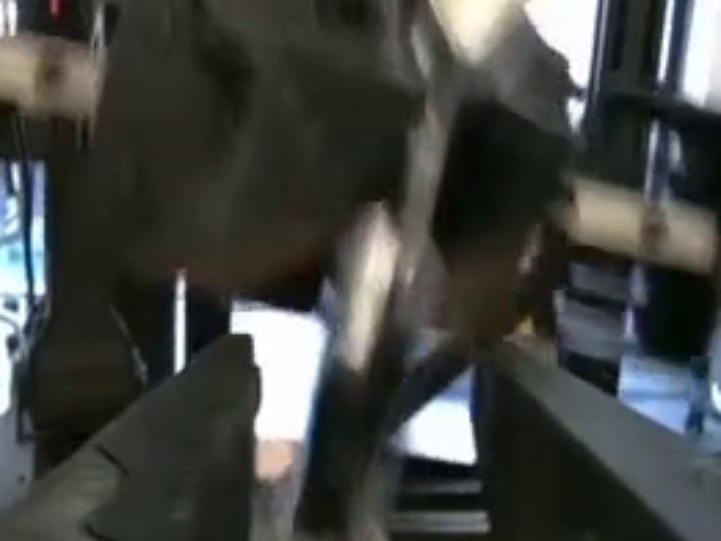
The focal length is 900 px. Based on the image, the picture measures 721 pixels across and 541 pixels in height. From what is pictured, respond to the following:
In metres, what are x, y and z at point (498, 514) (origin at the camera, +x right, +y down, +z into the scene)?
(0.014, 0.025, 0.096)

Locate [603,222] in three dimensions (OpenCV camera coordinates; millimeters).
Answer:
(50, -10, 194)

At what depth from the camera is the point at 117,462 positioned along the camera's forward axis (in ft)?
0.233

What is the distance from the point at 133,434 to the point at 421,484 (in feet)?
2.185

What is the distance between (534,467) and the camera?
0.281 feet

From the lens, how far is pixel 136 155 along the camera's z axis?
0.148 metres

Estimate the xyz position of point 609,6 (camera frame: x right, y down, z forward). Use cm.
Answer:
(15.9, -17.1, 59.1)

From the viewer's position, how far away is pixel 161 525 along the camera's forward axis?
0.062 meters

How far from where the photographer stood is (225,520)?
3.31 inches

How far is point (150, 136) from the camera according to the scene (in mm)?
148

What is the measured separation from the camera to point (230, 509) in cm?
8.5

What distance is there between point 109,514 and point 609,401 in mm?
48

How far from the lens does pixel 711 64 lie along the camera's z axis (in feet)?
10.252

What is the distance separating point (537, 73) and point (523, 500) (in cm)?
10.4

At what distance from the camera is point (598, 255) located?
197 millimetres

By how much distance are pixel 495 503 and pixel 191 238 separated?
73 mm

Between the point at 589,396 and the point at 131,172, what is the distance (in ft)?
0.293
